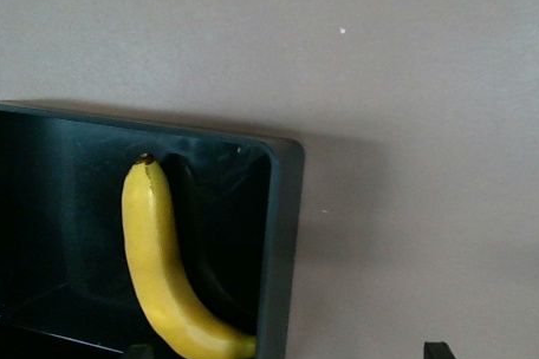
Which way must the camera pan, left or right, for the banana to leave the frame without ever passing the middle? Right.
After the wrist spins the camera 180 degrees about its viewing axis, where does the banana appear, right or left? Right.
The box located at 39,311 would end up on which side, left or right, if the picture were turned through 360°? Left.
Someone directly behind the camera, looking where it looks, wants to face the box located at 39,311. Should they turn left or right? Left.
